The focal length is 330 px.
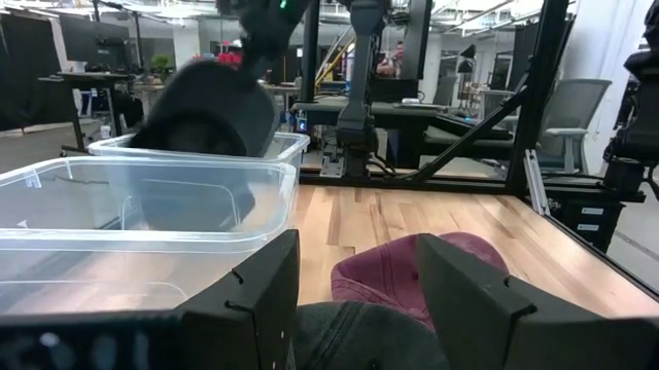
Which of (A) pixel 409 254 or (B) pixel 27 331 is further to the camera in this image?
(A) pixel 409 254

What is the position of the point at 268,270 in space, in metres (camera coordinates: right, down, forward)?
(-0.014, 0.018, 0.074)

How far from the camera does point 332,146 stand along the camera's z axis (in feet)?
2.481

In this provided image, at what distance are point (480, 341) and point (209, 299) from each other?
5.8 cm

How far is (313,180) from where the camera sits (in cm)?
67.9

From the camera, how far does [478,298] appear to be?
0.239 feet

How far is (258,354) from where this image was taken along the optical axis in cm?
6.0

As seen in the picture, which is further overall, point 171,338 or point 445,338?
point 445,338

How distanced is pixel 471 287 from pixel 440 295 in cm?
1.6

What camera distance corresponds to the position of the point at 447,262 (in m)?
0.085

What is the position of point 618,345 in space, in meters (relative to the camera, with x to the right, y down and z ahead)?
(0.037, 0.021, 0.043)

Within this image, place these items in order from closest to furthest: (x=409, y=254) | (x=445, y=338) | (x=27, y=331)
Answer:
(x=27, y=331) → (x=445, y=338) → (x=409, y=254)

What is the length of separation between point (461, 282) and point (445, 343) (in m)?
0.021

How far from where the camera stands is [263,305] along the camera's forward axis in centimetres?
6.2

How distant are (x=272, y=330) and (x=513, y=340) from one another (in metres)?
0.047

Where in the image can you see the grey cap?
(360, 334)

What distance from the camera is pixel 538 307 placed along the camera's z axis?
6.3 centimetres

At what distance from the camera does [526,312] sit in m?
0.061
